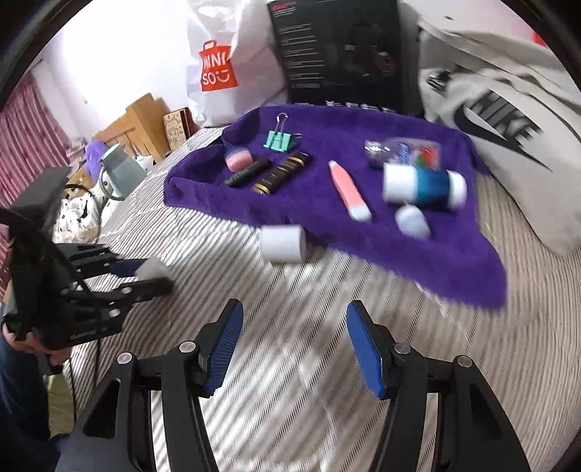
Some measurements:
[request] What's the camera depth reading for point (x=391, y=208)? (in centimetres) Format: JSON
[reply] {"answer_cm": 18.9}
[request] Estimate the camera's range to point (x=481, y=174). (in centimetres) Format: JSON
[reply] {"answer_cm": 20.0}
[request] What depth does the camera see point (x=182, y=180) at? (in centimetres) Format: JSON
[reply] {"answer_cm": 23.5}
